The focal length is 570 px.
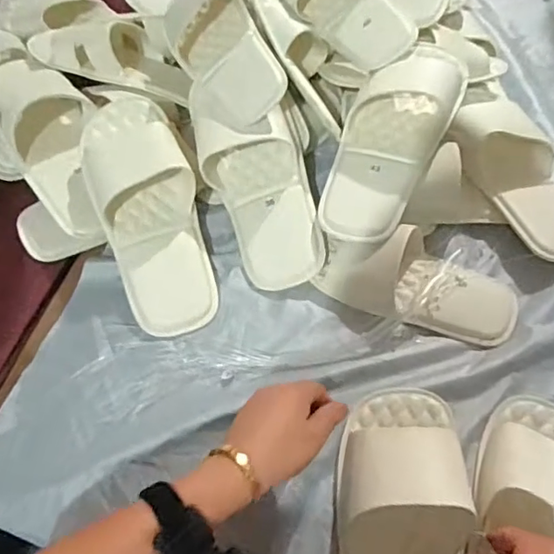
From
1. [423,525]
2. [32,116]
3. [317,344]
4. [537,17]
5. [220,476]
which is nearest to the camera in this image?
[220,476]

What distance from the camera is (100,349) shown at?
0.57 m

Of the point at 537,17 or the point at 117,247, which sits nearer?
the point at 117,247

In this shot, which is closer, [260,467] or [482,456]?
[260,467]

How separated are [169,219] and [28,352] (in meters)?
0.20

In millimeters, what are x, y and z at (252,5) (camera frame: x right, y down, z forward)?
(-30, -305, 645)

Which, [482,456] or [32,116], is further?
[32,116]

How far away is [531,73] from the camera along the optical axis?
78.4cm

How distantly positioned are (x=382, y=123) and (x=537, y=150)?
7.02 inches

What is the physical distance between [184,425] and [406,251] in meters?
0.28

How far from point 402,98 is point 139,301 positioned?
0.36 m

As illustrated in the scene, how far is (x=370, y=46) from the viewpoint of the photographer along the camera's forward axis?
646mm

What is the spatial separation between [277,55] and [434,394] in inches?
15.36

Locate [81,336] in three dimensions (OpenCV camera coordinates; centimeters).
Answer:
(-20.3, 6.3, 57.8)

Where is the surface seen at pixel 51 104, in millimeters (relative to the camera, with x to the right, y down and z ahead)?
(-275, -208, 679)

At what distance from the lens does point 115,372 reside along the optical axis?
1.822 ft

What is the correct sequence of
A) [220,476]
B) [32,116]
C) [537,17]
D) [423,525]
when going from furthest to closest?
[537,17]
[32,116]
[423,525]
[220,476]

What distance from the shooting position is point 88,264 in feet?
2.01

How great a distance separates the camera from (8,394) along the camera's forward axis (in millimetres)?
553

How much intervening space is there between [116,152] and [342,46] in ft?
0.93

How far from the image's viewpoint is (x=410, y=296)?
1.903 feet

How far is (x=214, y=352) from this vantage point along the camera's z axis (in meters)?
0.57

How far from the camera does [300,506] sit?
483 mm
